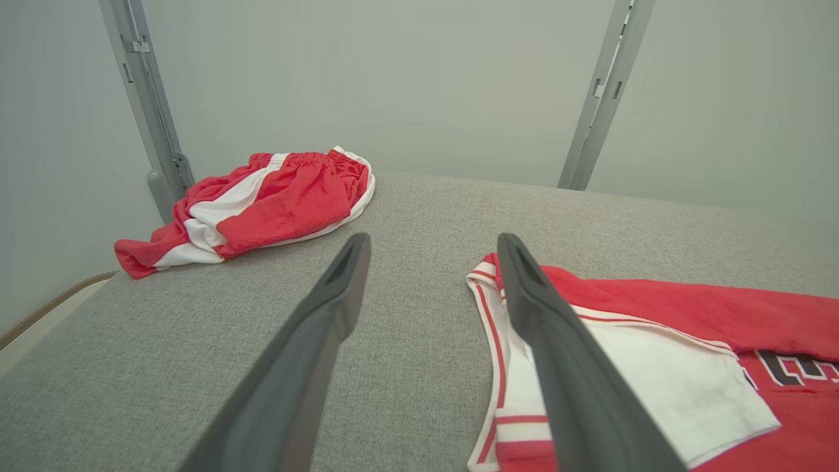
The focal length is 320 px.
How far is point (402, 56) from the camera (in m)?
0.676
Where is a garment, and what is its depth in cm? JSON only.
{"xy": [280, 202], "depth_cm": 30.6}
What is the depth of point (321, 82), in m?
0.712
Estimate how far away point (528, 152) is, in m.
0.767
